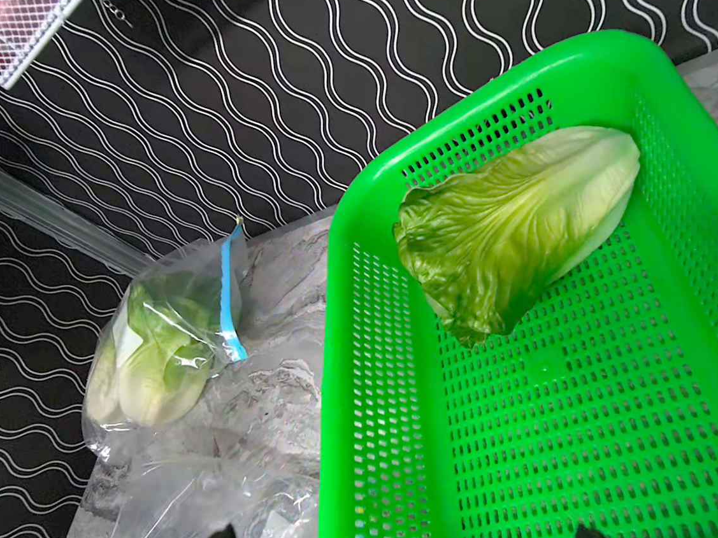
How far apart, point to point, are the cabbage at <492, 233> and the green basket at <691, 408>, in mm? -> 151 millimeters
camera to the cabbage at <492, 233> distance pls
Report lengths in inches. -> 10 inches
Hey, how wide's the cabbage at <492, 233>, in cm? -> 8 centimeters
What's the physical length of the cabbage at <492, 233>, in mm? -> 153 millimeters
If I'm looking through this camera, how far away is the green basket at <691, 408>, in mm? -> 250 millimeters
